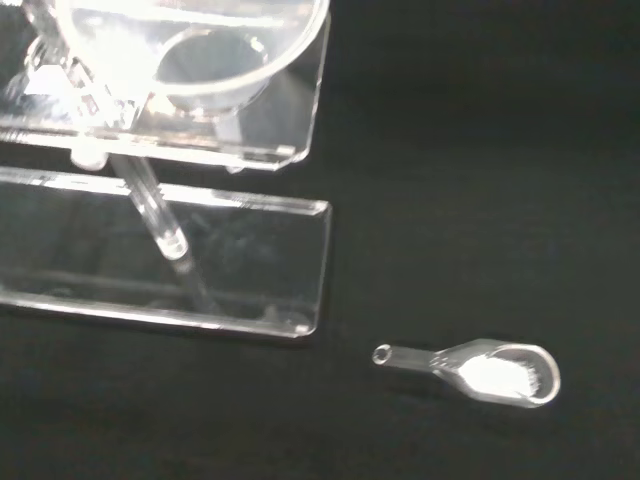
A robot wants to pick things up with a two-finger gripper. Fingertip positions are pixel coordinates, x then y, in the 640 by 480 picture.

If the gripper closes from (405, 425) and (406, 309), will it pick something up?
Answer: No

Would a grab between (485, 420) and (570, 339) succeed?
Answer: No

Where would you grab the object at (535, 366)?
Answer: [[489, 314], [494, 432]]

